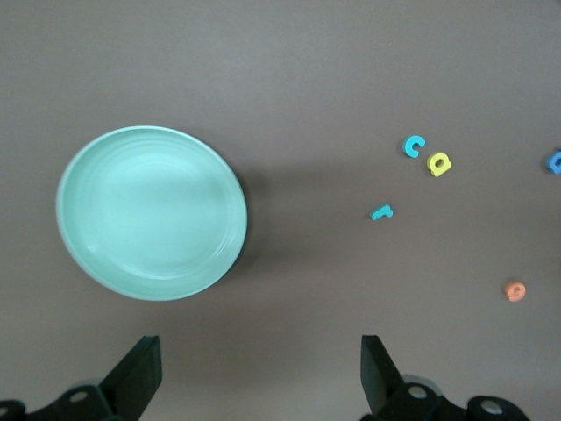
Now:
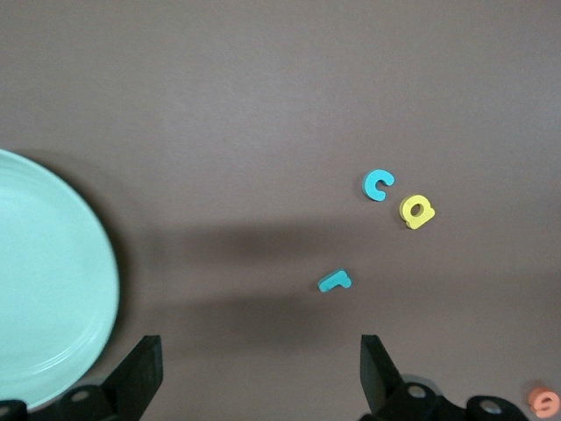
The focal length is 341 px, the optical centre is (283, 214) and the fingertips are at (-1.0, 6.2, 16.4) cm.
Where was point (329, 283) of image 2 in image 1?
[378, 213]
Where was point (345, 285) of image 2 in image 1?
[389, 215]
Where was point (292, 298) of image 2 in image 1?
[353, 223]
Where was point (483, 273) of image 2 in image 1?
[482, 207]
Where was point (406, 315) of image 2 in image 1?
[428, 236]
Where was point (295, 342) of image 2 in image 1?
[354, 254]
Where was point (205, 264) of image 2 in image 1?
[295, 198]
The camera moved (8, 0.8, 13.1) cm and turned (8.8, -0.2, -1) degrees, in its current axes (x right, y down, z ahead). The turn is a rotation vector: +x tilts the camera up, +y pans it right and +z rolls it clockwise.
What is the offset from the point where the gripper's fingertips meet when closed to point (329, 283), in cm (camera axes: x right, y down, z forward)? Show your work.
In image 1: (378, 213)
Lens distortion: small
With the camera's turn undone = (378, 213) rotated by (-8.8, 0.2, 1) degrees = (380, 267)
Disparity in x = 380 - 329 = 51 px
Pixels from centre = 380 - 283 = 97 px
Depth = (focal length * move right - pixels from centre * move ahead) / disparity = (341 * 8 - 97 * 13.1) / 51 = (2728 - 1270.7) / 51 = 1457.3 / 51 = 28.6 cm
Right of the camera = (x - centre x) * depth / focal length = (329 - 283) * 28.6 / 341 = 3.9 cm
Down from the camera = (y - centre y) * depth / focal length = (283 - 214) * 28.6 / 341 = 5.8 cm
Offset = (right, down, depth) - fingertips = (3.9, 5.8, 28.6) - (-1.0, 6.2, 16.4) = (4.9, -0.4, 12.2) cm
Between the fingers? no
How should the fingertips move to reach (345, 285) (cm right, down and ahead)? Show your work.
In image 1: (389, 215)
Lens distortion: small
With the camera's turn undone = (389, 215) rotated by (-8.8, 0.2, 1) degrees = (391, 270)
Disparity in x = 391 - 345 = 46 px
Pixels from centre = 391 - 283 = 108 px
Depth = (focal length * move right - pixels from centre * move ahead) / disparity = (341 * 8 - 108 * 13.1) / 46 = (2728 - 1414.8) / 46 = 1313.2 / 46 = 28.5 cm
Right of the camera = (x - centre x) * depth / focal length = (345 - 283) * 28.5 / 341 = 5.2 cm
Down from the camera = (y - centre y) * depth / focal length = (285 - 214) * 28.5 / 341 = 5.9 cm
Offset = (right, down, depth) - fingertips = (5.2, 5.9, 28.5) - (-1.0, 6.2, 16.4) = (6.2, -0.3, 12.1) cm
Between the fingers? no
